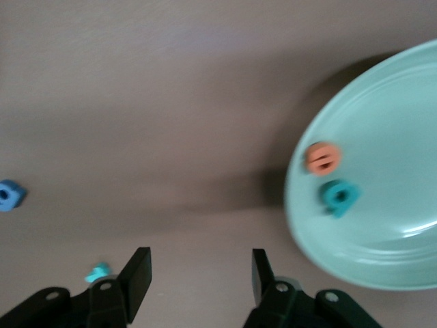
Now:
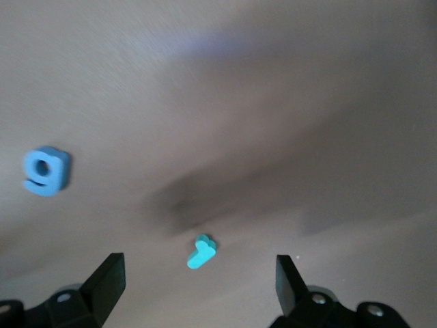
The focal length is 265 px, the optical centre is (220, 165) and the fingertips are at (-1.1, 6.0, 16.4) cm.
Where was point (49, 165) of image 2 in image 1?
[8, 194]
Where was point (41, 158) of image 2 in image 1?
[4, 188]
